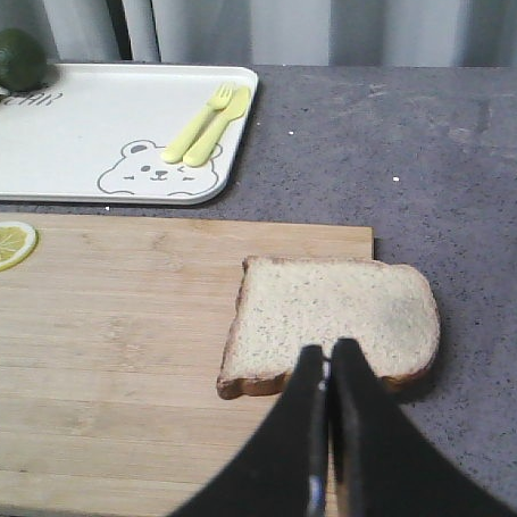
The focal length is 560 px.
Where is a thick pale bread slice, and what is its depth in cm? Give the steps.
Location: (294, 303)
Endpoints: (231, 327), (439, 327)
Span in the image = 439 - 231 = 208 px
Real span ~ 13.7 cm
Distance from the camera = focal length * real span / span in the image = 560 * 13.7 / 208 = 36.9 cm
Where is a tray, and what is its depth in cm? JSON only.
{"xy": [82, 139], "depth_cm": 59.4}
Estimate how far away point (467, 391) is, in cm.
36.8
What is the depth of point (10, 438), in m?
0.331
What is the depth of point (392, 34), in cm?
73.0
